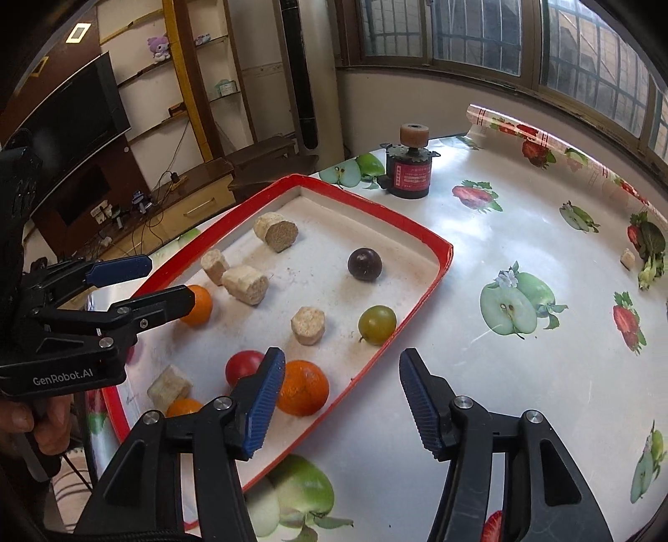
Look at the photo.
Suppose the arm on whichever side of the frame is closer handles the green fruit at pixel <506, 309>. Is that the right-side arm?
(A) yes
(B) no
A
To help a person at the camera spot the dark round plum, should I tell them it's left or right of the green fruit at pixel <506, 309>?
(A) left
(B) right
A
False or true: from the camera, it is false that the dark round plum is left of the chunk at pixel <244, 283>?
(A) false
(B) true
B
